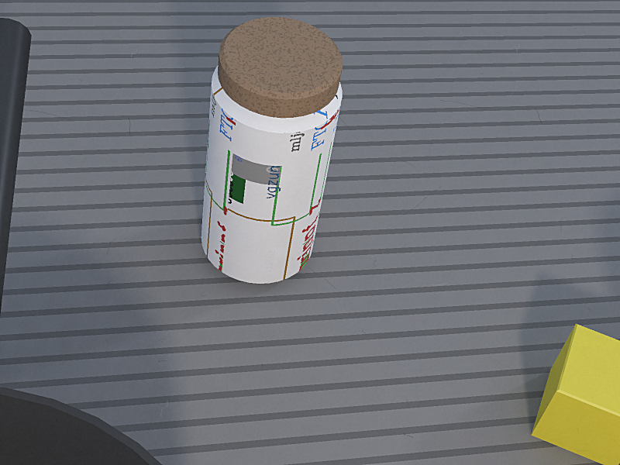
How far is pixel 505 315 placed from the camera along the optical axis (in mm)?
558

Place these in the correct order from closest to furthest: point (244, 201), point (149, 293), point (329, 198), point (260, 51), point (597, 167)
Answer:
point (260, 51), point (244, 201), point (149, 293), point (329, 198), point (597, 167)

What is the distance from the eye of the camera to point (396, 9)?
0.720m

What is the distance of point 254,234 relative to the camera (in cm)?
51.3

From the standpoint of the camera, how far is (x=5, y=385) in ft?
1.618

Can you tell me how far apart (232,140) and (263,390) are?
125 millimetres

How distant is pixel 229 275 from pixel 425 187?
13.9 centimetres

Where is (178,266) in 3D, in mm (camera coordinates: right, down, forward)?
(-70, 18, 552)

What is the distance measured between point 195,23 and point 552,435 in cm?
35.5

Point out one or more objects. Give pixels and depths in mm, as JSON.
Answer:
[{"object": "jar", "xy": [269, 147], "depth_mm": 467}]

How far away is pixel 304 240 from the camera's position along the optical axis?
53.3 centimetres

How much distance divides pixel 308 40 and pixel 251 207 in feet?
0.277

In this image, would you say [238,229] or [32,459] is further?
[238,229]

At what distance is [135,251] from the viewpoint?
55.5cm

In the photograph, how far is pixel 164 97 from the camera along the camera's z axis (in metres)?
0.635

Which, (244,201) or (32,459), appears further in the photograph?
(244,201)

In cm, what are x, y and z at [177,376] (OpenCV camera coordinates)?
(-6.5, 7.0, 50.8)

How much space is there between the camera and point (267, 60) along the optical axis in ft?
1.510
